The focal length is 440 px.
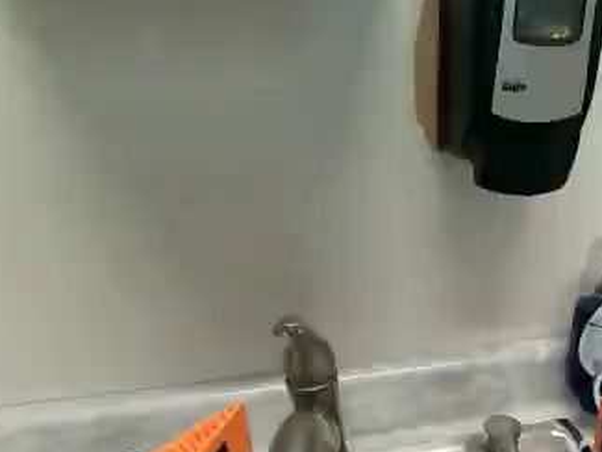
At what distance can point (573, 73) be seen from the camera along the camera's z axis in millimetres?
329

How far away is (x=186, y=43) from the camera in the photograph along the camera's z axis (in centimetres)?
42.9

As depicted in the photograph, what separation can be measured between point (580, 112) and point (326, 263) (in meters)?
0.280

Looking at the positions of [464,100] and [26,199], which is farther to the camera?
[26,199]

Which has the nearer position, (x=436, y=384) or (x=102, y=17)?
(x=102, y=17)

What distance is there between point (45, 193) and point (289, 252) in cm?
21.3

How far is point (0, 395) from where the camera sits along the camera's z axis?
0.533 m

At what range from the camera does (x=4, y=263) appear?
48.9cm

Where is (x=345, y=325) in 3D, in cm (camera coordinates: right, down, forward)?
(4.9, 11.3, 50.4)

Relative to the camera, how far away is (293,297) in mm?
495

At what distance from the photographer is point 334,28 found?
41.9 centimetres

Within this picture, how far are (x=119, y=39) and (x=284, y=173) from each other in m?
0.157

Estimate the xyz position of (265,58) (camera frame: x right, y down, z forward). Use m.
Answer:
(-0.025, -0.139, 0.429)

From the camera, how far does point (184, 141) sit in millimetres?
452

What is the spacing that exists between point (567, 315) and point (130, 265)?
1.630ft

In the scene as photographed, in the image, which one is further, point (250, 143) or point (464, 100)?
point (250, 143)

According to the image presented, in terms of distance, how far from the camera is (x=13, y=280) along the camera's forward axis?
19.43 inches

